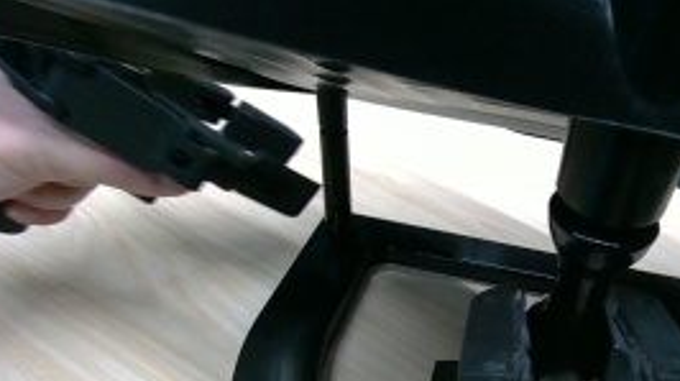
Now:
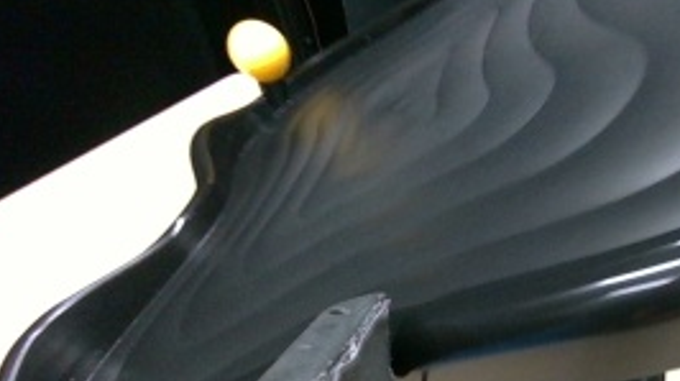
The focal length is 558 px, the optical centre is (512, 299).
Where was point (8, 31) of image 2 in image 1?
out of view
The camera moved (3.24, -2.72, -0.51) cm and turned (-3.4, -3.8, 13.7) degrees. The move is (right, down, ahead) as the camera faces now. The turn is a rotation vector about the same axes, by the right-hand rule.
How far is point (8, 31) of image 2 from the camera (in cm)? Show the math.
Match in image 1: out of view, so can't triangulate
Depth by eye ≈ 78.7 cm
